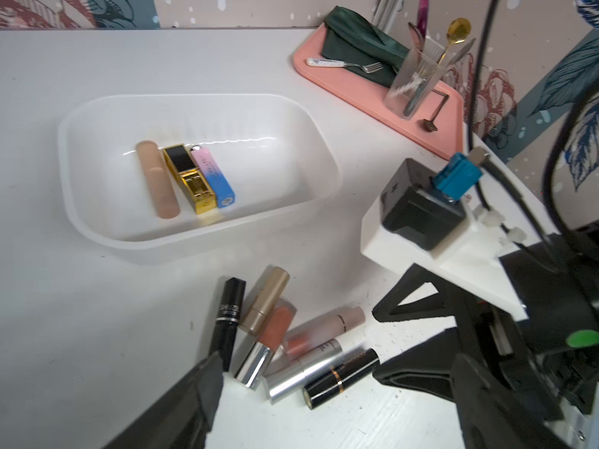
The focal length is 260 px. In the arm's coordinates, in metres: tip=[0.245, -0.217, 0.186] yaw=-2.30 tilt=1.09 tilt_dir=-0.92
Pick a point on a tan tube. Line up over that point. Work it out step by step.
Tan tube: pixel (150, 156)
Spot straight below the gripper: (273, 388)
Error right in the image ≈ -0.162 m
Error up in the image ≈ 0.200 m
Image right, in the arm's axes = (cos(yaw), sin(yaw)) = (cos(-2.30), sin(-2.30)) = (-0.666, -0.746)
Image up, in the arm's axes = (-sin(yaw), cos(yaw)) = (0.746, -0.666)
Move = error right × image right + error up × image up = -0.162 × (-0.666, -0.746) + 0.200 × (0.746, -0.666) = (0.257, -0.012) m
New position = tip + move = (0.245, -0.217) + (0.257, -0.012) = (0.502, -0.229) m
Length of the move = √(0.257² + (-0.012)²) = 0.257 m
Lined up already (within 0.02 m)? 0.257 ≥ 0.02, so no
